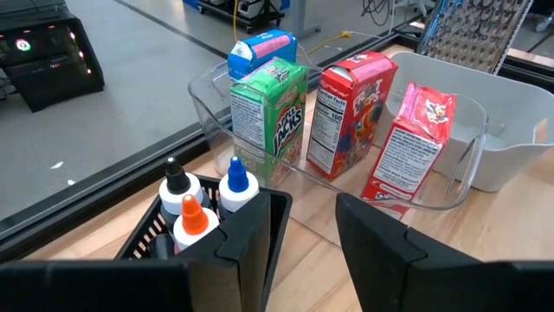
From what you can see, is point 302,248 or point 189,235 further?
point 302,248

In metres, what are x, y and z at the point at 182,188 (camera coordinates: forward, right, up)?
(0.183, -0.064, -0.019)

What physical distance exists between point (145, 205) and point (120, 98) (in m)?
2.063

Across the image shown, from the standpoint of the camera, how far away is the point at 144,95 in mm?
2056

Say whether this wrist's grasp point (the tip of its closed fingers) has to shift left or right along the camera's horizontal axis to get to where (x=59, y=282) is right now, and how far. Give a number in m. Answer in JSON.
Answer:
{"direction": "left", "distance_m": 0.038}

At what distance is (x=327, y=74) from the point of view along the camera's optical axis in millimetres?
253

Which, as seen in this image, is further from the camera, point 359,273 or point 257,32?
point 257,32

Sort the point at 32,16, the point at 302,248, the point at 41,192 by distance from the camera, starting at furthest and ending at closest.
the point at 32,16, the point at 41,192, the point at 302,248

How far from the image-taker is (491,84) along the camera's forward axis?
0.372m

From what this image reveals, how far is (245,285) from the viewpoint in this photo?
0.067 metres

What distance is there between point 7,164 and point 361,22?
342.1 centimetres

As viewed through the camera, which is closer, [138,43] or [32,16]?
[32,16]

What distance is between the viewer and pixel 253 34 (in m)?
2.987

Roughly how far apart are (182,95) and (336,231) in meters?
2.037

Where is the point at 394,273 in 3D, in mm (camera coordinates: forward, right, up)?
(63, 26, -26)

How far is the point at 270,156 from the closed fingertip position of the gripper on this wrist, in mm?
128

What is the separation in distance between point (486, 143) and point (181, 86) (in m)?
2.154

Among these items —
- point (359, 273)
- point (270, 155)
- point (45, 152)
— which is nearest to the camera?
point (359, 273)

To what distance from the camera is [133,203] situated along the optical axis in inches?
11.58

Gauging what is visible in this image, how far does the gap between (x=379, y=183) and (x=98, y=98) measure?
2.293 meters

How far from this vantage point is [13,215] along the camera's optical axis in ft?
3.890

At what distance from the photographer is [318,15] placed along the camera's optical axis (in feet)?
11.298

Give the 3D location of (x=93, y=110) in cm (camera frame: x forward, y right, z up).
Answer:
(190.0, -127.4, 33.0)

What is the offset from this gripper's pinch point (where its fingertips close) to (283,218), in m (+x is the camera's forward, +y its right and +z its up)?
(0.116, -0.007, -0.029)

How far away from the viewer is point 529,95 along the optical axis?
0.349 m

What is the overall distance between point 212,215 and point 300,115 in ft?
0.517

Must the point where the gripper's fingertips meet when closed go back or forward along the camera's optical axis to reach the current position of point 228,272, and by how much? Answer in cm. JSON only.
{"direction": "back", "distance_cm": 5.6}
